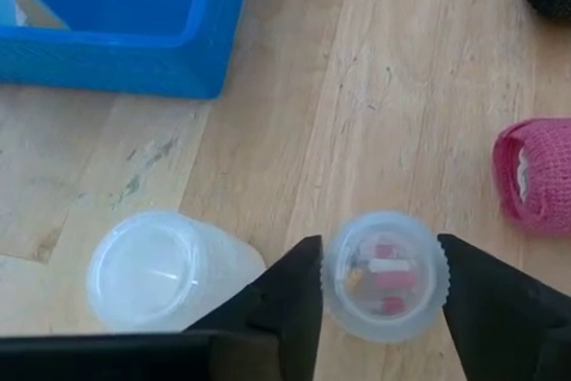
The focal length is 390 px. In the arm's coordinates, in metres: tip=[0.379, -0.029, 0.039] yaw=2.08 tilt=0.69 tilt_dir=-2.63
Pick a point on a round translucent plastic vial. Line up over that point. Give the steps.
Round translucent plastic vial: pixel (384, 274)
Where the gripper would land: (380, 247)
Error right in the picture ~ 0.000 m
Error up in the picture ~ -0.009 m
Picture right, in the arm's axes = (cos(yaw), sin(yaw)) = (cos(2.08), sin(2.08)) = (-0.487, 0.873)
Picture up, in the arm's axes = (-sin(yaw), cos(yaw)) = (-0.873, -0.487)
Move = error right * picture right + error up * picture up = 0.000 * (-0.487, 0.873) + (-0.009) * (-0.873, -0.487) = (0.008, 0.004) m
Goal = tip + move = (0.379, -0.029) + (0.008, 0.004) = (0.387, -0.025) m
Length of the move = sqrt(0.008**2 + 0.004**2) = 0.009 m
Lined up before moving (within 0.02 m)? 0.009 < 0.02, so yes
